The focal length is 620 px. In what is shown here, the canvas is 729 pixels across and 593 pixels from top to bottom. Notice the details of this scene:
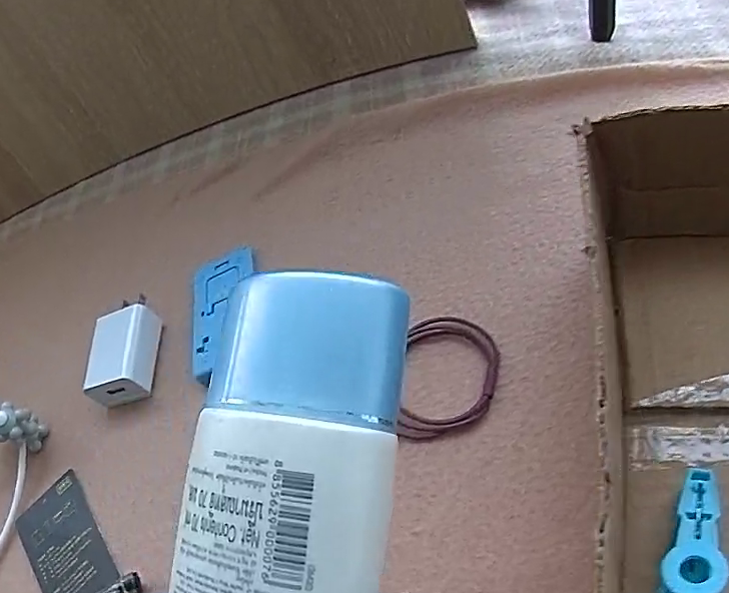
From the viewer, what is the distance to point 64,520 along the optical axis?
277mm

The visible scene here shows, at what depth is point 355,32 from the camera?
1.235ft

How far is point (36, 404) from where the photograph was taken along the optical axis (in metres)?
0.34

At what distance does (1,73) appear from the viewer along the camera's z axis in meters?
0.41

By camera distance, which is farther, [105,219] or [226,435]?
[105,219]

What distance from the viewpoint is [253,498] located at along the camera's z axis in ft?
0.33

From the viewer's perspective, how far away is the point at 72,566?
25.8cm

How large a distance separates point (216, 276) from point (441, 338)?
0.13m

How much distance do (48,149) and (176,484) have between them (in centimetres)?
34.0

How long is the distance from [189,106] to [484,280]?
10.79 inches

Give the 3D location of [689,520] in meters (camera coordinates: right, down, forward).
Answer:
(0.099, 0.059, 0.158)

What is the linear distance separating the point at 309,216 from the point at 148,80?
18.9 centimetres

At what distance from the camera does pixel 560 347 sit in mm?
234

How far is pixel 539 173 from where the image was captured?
28.8 centimetres

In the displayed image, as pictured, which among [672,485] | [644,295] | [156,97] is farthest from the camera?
[156,97]

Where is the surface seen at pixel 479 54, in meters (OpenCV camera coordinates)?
(0.075, -0.156, 0.369)

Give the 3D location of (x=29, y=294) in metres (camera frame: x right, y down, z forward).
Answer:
(-0.248, -0.012, 0.418)

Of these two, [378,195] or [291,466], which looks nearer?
[291,466]

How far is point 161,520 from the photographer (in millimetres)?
255

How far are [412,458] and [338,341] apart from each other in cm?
13.3

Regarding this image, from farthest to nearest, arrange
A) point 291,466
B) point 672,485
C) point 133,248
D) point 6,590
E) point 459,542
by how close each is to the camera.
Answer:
point 133,248
point 6,590
point 459,542
point 672,485
point 291,466

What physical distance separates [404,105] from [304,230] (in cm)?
9.7

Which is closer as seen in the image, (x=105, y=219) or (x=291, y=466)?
(x=291, y=466)
